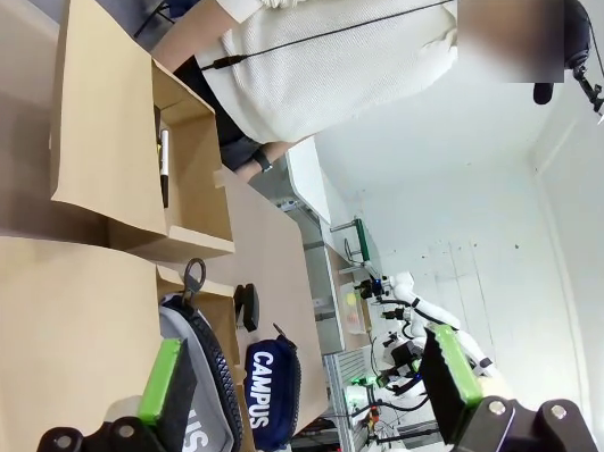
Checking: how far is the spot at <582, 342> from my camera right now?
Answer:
About 2.81 m from the camera.
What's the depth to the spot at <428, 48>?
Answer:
Depth: 0.78 m.
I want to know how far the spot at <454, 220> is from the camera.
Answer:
The depth is 3.75 m.
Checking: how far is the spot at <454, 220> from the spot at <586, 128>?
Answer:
Somewhere around 1.60 m.
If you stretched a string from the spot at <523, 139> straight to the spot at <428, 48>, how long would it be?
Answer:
That's roughly 3.16 m.
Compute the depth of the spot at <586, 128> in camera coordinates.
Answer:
Maybe 2.42 m.
